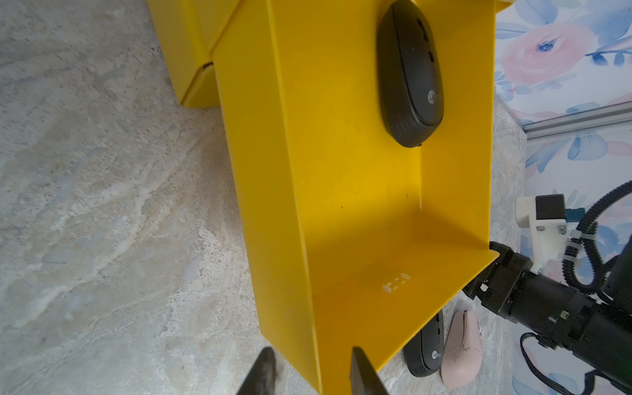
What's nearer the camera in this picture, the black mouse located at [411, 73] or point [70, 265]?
Of the black mouse located at [411, 73] and point [70, 265], the lower depth value goes to point [70, 265].

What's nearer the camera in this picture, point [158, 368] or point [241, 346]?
Of point [158, 368] and point [241, 346], the lower depth value goes to point [158, 368].

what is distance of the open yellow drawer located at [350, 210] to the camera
The z-distance from the camera to the open yellow drawer located at [350, 210] is 0.198 m.

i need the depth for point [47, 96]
The estimated depth of point [47, 96] from the camera is 0.152 m.

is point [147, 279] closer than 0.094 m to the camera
No

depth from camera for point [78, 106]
The range from the camera to point [78, 106] is 0.160 m.

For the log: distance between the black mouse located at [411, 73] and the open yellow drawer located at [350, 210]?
The vector from the black mouse located at [411, 73] to the open yellow drawer located at [350, 210] has a length of 0.100 m.

